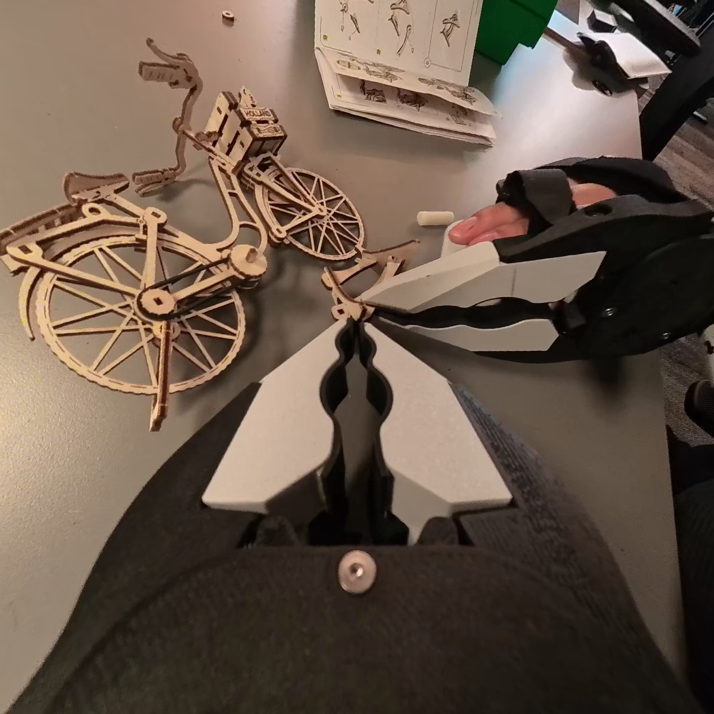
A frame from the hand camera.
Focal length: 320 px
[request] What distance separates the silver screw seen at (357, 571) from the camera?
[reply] Estimated at 0.052 m.
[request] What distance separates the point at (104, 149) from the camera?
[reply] Estimated at 0.183 m.
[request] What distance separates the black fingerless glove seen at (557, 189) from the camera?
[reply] Estimated at 0.135 m.
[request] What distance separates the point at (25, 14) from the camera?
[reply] Estimated at 0.207 m.
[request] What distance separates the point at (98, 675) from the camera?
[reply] Estimated at 0.041 m.
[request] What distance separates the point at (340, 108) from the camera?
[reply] Estimated at 0.252 m.
